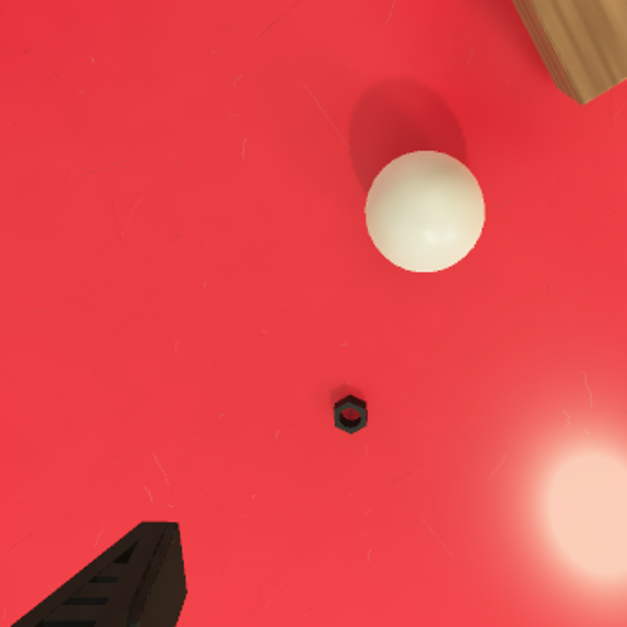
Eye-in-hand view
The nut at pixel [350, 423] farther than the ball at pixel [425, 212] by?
7.1 centimetres
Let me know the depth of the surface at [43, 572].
37.0 centimetres
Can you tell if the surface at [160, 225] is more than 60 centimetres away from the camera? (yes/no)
no
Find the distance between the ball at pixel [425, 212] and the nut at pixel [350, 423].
10.6 centimetres
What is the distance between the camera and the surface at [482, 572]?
33.8 centimetres
